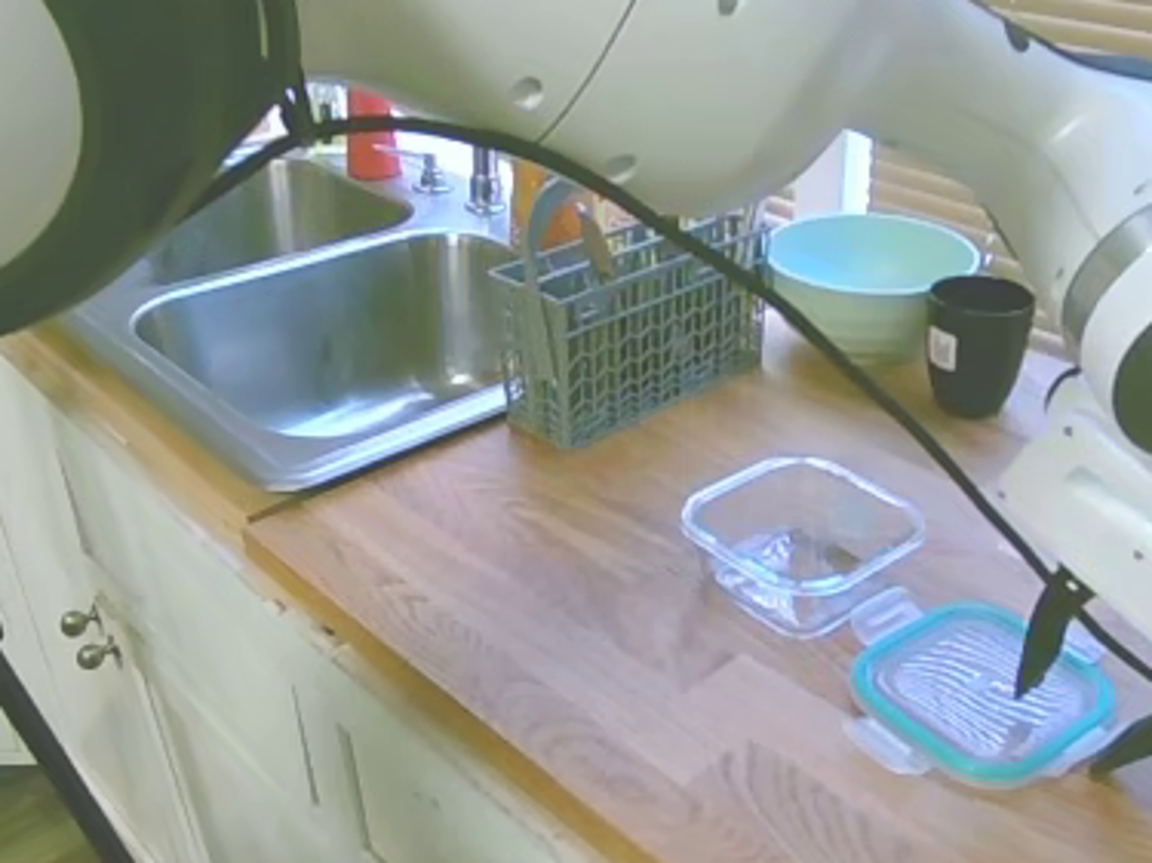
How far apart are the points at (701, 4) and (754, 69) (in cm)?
2.1
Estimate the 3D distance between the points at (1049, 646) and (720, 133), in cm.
40.9
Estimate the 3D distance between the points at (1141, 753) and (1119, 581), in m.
0.095
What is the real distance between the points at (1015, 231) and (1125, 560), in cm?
17.7
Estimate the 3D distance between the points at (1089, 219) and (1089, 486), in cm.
17.4
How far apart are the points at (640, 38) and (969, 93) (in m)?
0.203
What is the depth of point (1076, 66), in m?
0.457
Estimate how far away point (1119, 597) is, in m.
0.568
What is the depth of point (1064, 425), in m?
0.563
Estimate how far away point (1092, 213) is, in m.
0.431
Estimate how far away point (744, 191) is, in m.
0.319
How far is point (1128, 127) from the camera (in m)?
0.443
